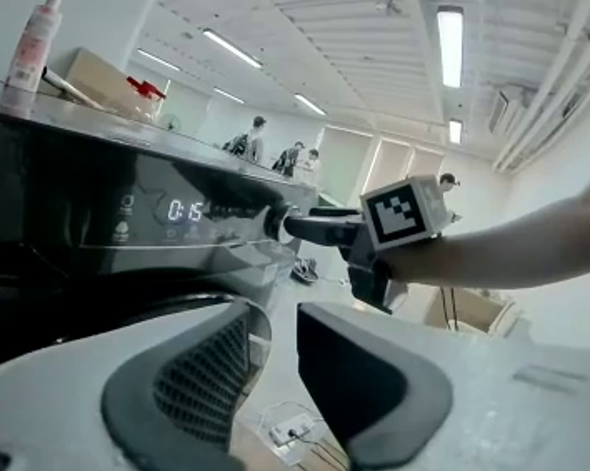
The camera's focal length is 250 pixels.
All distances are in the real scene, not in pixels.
Operator: What is the direct line distance between pixel (314, 253) and pixel (365, 114)? Tell me briefly.
Robot: About 3.23 metres apart.
Operator: Check whether the distance from the camera to pixel (359, 4) is below 4 metres. Answer yes or no.
Robot: Yes
Operator: Of pixel (107, 190) and pixel (419, 30), is the latter farther from the camera? Answer yes or no.
Robot: Yes
Operator: Estimate how far from the lens pixel (314, 253) is. Tell me briefly.
Robot: Approximately 3.09 metres.
